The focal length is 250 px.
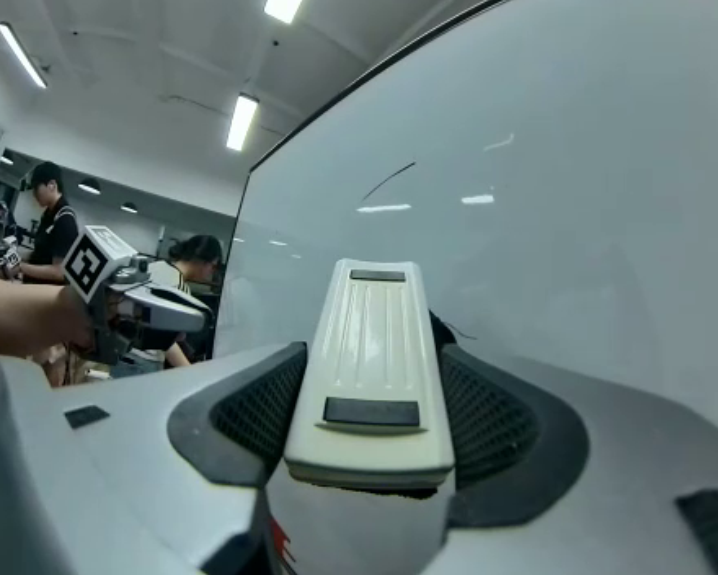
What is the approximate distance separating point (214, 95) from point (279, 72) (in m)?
1.252

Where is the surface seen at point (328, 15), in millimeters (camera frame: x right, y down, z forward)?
(-320, -2437, 1395)

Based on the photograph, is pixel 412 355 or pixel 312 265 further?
pixel 312 265

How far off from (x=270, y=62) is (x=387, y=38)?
4.845 ft

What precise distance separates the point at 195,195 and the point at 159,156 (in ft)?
3.060

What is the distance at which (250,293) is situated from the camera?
0.559 metres

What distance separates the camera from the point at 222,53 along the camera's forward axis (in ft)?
6.205

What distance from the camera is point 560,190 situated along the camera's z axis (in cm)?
13.4

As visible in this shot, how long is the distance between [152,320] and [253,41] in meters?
3.199

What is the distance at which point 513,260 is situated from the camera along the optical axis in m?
0.161

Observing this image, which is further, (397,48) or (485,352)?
(397,48)

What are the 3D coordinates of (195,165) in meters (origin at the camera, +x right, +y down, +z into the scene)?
(-2.833, -1.913, 3.407)

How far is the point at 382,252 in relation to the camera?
0.856 feet

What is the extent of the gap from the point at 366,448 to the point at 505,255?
0.513 feet

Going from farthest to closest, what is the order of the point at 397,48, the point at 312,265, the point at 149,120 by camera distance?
the point at 149,120, the point at 397,48, the point at 312,265

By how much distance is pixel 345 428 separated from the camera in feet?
0.267

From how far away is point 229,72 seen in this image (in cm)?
220.7

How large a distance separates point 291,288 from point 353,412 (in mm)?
343

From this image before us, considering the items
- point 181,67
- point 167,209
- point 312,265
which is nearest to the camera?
point 312,265

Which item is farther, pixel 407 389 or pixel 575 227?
pixel 575 227

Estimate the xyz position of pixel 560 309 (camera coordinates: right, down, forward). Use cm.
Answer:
(13.0, 2.1, 13.6)

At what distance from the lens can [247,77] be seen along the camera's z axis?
2.287 meters

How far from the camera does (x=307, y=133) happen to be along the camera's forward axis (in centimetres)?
46.6
